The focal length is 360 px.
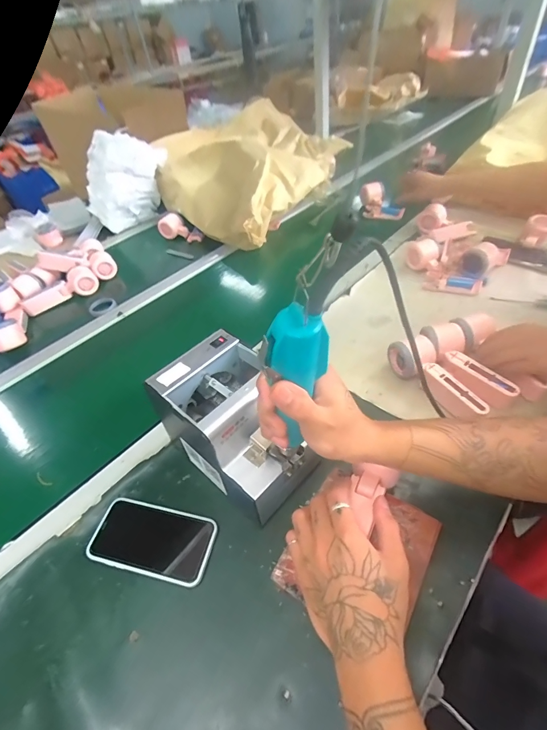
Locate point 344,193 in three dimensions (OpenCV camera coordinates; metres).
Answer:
(0.232, -0.563, 1.174)

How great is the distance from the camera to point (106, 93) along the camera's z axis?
5.487ft

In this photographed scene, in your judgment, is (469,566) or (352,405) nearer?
(352,405)

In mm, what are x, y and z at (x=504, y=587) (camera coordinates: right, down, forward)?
(335, 322, 521)

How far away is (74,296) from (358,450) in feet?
2.596

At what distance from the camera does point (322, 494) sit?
1.206 feet

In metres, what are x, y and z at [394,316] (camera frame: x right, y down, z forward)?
(0.229, -0.092, 0.682)

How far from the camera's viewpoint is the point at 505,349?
50.5 cm

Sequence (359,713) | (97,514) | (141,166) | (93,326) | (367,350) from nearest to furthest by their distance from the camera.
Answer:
(359,713) → (97,514) → (367,350) → (93,326) → (141,166)

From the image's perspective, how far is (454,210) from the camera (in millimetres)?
984

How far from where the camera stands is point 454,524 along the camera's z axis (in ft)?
1.358

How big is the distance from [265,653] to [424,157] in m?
1.511

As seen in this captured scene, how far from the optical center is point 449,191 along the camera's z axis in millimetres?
877

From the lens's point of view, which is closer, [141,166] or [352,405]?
[352,405]

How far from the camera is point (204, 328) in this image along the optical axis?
4.421 feet

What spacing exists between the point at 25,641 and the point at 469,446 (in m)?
0.500

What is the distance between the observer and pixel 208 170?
3.565 ft

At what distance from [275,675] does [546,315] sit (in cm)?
72.3

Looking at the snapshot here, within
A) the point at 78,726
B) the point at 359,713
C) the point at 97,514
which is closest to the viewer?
the point at 359,713

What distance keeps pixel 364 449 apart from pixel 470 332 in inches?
14.01

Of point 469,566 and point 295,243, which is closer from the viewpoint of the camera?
point 469,566

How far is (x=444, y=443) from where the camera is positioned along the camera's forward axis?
0.344 metres

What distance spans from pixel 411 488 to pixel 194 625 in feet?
0.963
